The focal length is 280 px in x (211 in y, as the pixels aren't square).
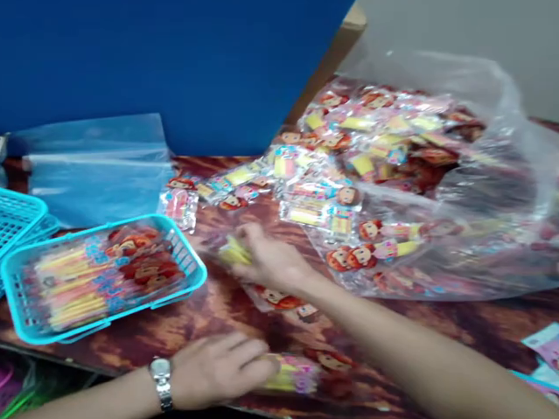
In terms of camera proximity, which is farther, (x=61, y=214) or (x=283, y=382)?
(x=61, y=214)

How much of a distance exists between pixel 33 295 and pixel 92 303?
0.198 feet

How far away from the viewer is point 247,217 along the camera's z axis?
50.1 cm

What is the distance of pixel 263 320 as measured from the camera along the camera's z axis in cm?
39.3

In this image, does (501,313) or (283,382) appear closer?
(283,382)

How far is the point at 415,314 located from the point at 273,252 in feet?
0.97

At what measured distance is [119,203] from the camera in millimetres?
418

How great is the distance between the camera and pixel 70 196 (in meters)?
0.39

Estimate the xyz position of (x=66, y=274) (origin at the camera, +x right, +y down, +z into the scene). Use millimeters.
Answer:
(-219, 90, 236)

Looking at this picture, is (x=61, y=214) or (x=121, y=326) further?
(x=61, y=214)

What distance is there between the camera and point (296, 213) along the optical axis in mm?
540

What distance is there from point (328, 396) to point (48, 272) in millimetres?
353

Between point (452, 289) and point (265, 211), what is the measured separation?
0.33m

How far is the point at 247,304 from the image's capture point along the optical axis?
39.7cm

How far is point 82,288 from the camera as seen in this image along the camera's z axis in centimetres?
23.8

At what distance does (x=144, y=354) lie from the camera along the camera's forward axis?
0.30 m

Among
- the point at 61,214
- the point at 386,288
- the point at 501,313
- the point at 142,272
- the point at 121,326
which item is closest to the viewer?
the point at 142,272

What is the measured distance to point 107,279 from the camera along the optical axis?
0.807 feet

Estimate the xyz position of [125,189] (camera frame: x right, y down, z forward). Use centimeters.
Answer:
(-27.1, -5.1, 44.6)

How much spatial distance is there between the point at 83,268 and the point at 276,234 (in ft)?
1.07

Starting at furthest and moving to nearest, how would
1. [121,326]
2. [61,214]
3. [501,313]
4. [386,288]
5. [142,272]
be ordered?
[501,313], [386,288], [61,214], [121,326], [142,272]

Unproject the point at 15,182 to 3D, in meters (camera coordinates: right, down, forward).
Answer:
(-0.435, -0.064, 0.362)

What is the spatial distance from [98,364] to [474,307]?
592mm
